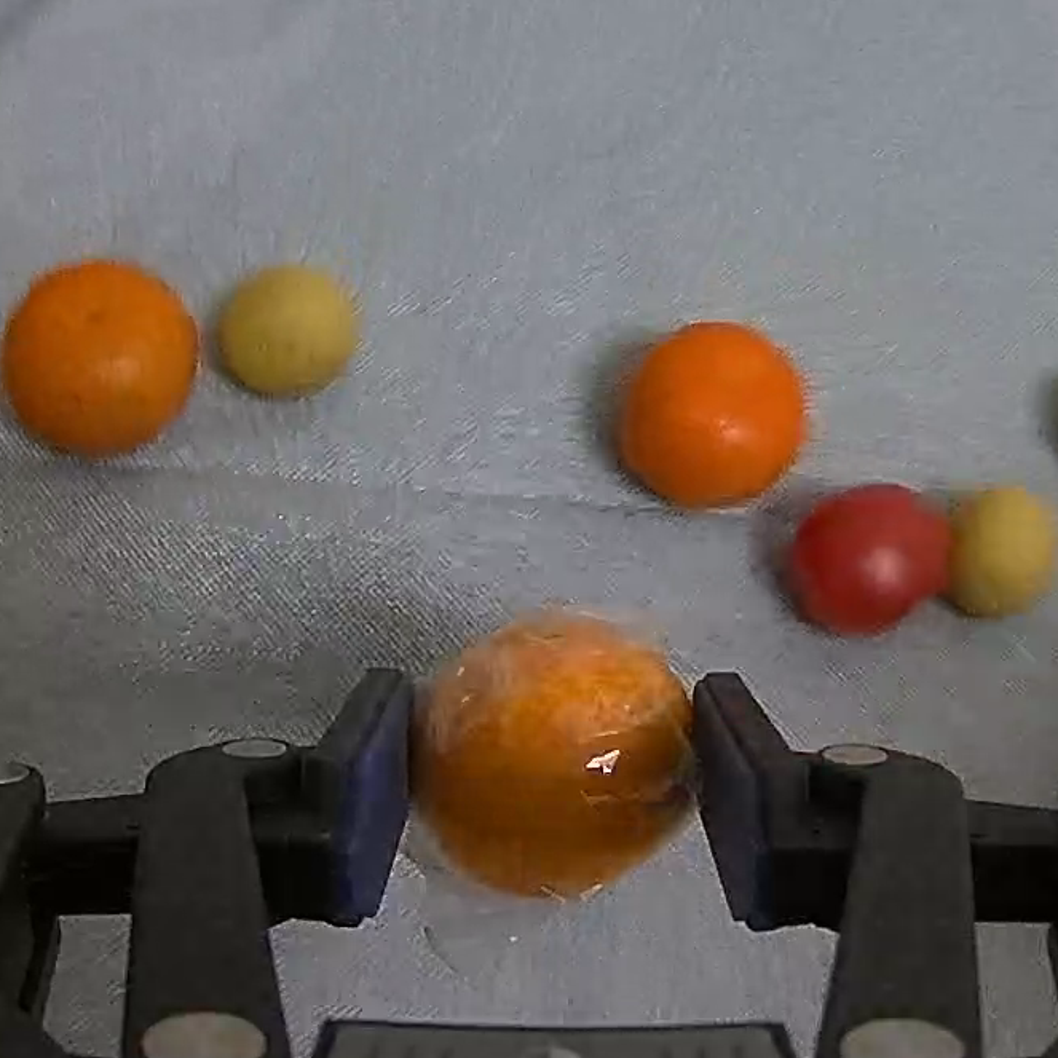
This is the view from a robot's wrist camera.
Q: Can you tell whether the pale yellow fruit @ column 286, row 329 is broader than 0.6 inches?
A) Yes
B) No
A: A
Q: Figure out whether the red tomato or the grey cloth is nearer the camera.
A) the red tomato
B) the grey cloth
A: A
Q: Which lies at the greater depth: the plastic-wrapped orange or the small yellow-green fruit @ column 1001, row 552?
A) the plastic-wrapped orange
B) the small yellow-green fruit
A: B
Q: how far apart the red tomato @ column 865, row 560 and the pale yellow fruit @ column 286, row 329
A) 5 inches
B) 2 inches
C) 23 inches
D) 10 inches
A: A
